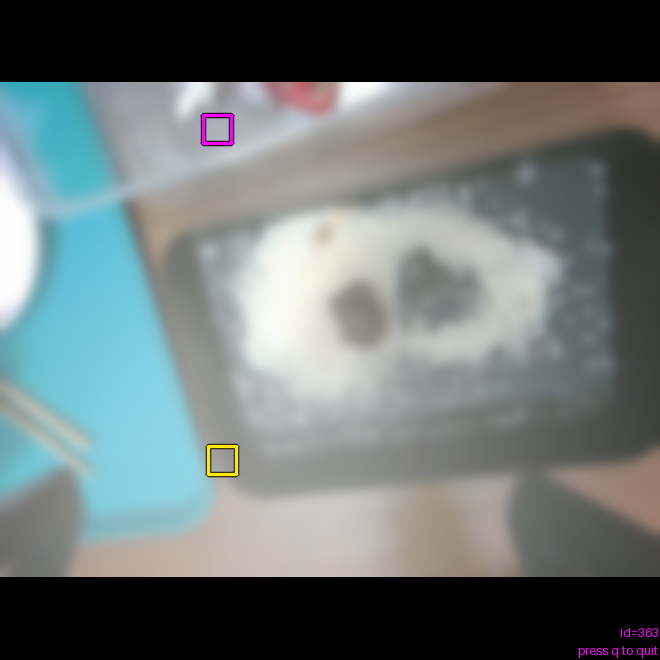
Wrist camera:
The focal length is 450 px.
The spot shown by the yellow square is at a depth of 31.6 cm.
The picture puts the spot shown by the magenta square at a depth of 26.6 cm.
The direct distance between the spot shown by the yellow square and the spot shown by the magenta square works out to 22.3 cm.
